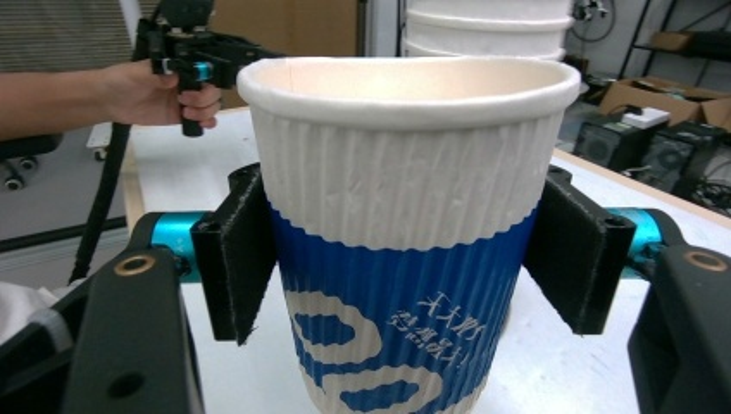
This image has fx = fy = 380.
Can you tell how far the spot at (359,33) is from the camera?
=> 220.6 centimeters
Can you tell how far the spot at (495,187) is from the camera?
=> 6.2 centimeters
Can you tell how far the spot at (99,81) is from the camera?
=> 40.1 centimeters
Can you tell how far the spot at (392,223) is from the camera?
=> 6.2 centimeters
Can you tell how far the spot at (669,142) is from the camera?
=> 146.9 centimeters
